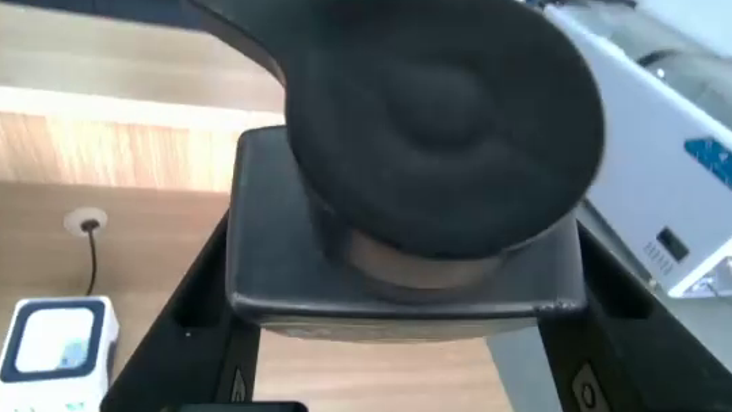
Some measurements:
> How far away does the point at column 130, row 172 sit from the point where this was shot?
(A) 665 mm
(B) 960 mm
A
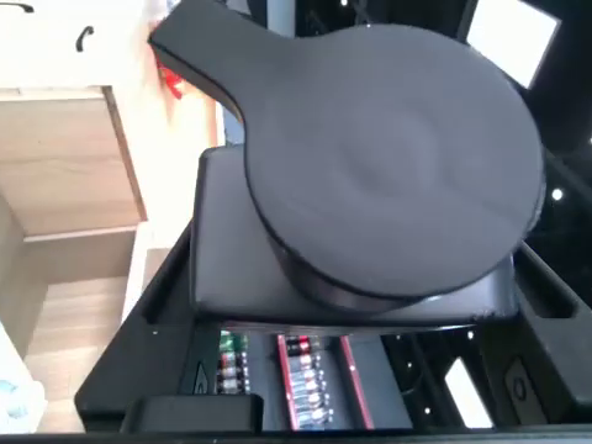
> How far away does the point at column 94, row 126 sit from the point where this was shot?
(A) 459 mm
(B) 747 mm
B
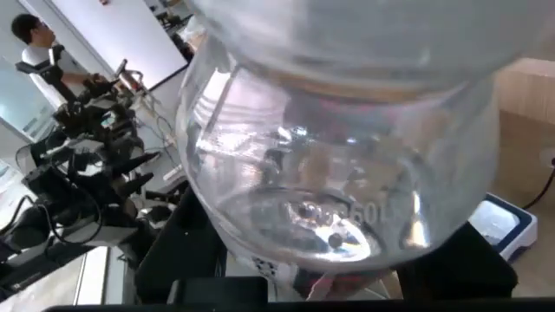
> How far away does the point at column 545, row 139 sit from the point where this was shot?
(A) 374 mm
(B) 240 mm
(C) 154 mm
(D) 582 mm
D
